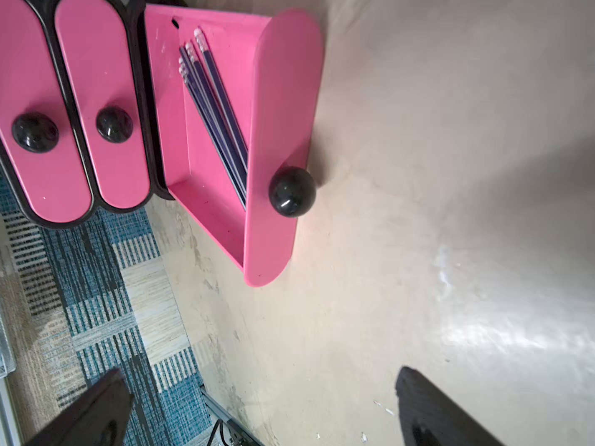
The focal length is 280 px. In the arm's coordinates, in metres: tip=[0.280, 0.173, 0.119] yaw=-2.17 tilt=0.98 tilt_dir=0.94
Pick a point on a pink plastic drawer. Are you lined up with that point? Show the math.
Pink plastic drawer: pixel (284, 87)
Spot straight below the gripper: (430, 281)
Offset right in the image ~ -0.084 m
Offset up in the image ~ 0.086 m
Image right, in the arm's axes = (cos(yaw), sin(yaw)) = (cos(-2.17), sin(-2.17)) = (-0.564, -0.826)
Image up, in the arm's axes = (-sin(yaw), cos(yaw)) = (0.826, -0.564)
Move = offset right * image right + offset up * image up = -0.084 * (-0.564, -0.826) + 0.086 * (0.826, -0.564) = (0.118, 0.021) m
Target = tip + move = (0.280, 0.173) + (0.118, 0.021) = (0.398, 0.194) m
Length of the move = sqrt(0.118**2 + 0.021**2) = 0.120 m
Lined up (within 0.02 m)? 0.120 >= 0.02, so no
